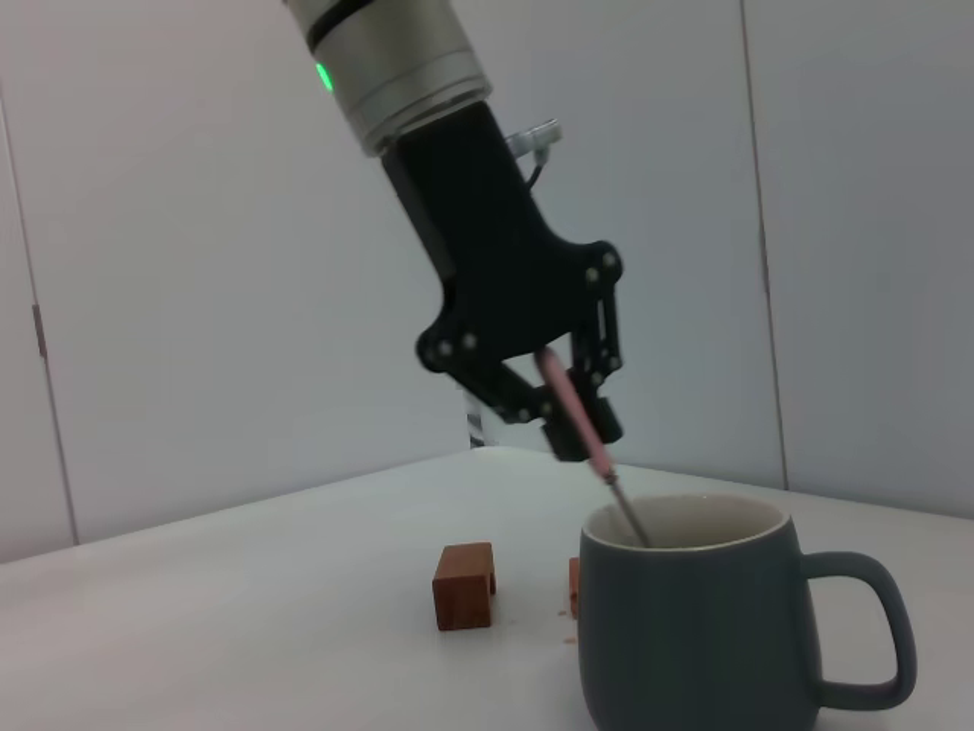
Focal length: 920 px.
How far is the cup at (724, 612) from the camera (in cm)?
33.5
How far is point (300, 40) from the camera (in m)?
0.92
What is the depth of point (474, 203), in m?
0.34
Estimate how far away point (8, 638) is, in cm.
57.9
